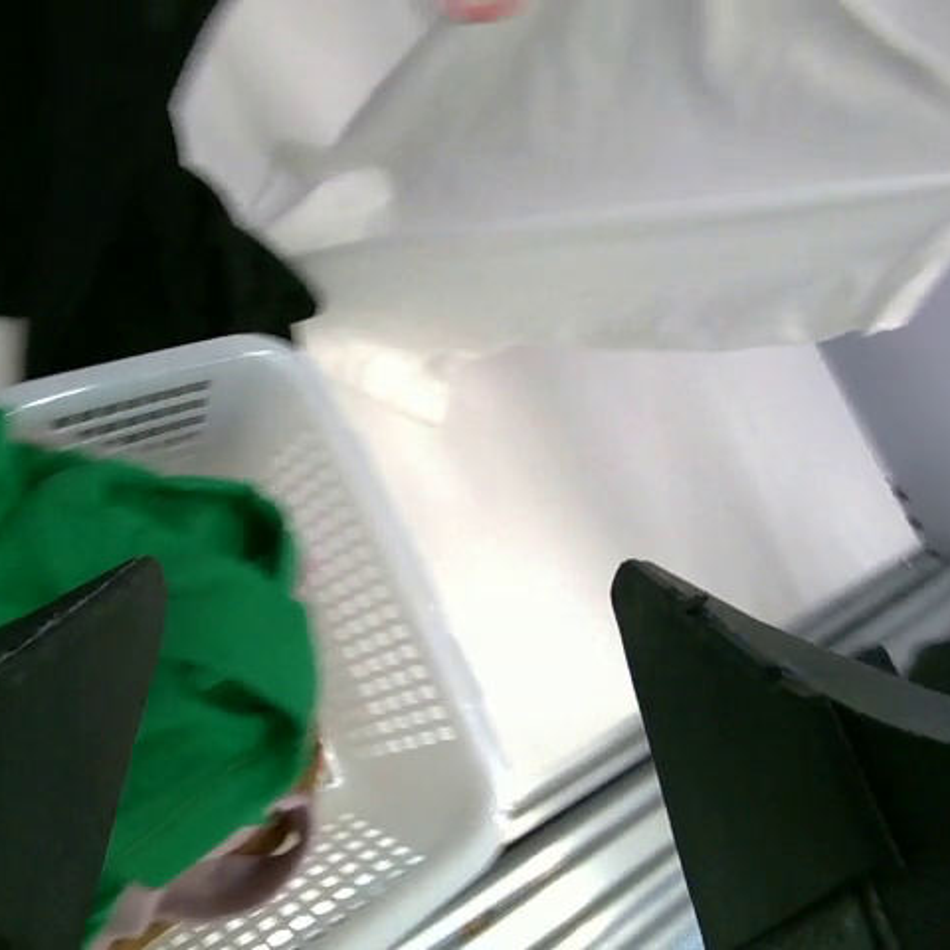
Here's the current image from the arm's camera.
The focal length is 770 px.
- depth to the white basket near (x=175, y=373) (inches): 13.5
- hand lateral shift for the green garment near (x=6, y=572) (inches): left: 5.9
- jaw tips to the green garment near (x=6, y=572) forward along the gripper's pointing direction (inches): 3.1
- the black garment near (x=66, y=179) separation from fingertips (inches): 10.6
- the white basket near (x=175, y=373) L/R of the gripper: left
